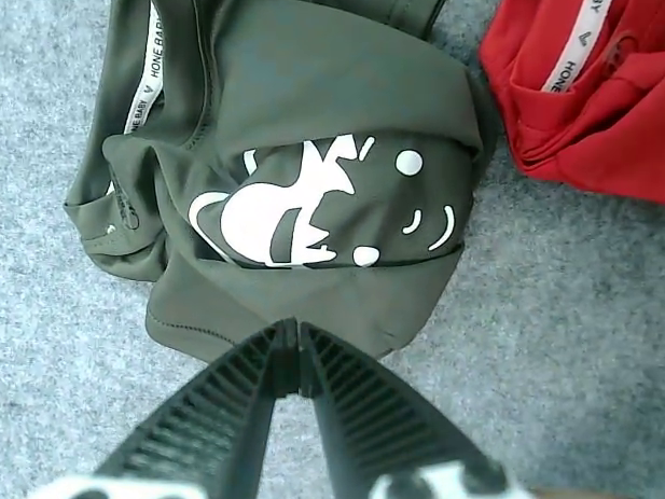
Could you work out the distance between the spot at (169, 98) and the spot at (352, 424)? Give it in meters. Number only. 0.183
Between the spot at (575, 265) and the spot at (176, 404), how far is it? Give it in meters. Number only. 0.194
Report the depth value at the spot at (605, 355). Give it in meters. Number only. 0.231
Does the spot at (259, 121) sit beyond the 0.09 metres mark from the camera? yes
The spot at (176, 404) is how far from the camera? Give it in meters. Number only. 0.096
